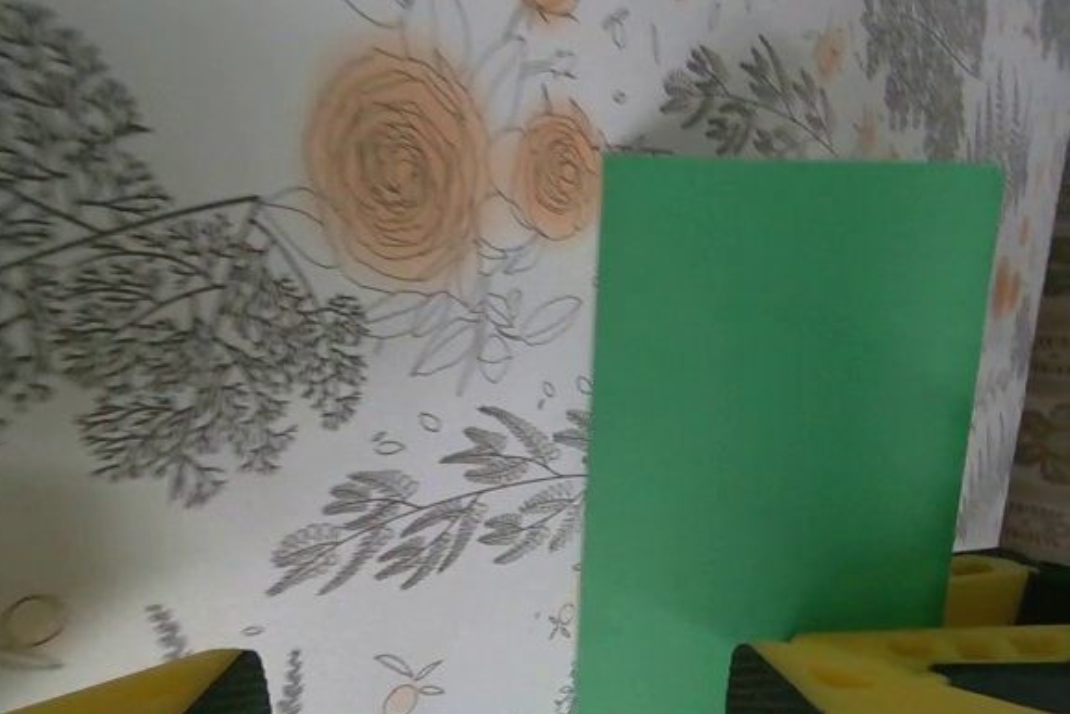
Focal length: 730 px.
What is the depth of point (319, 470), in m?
0.125
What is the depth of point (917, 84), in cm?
29.5
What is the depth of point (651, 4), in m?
0.168
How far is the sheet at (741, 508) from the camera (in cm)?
17.5
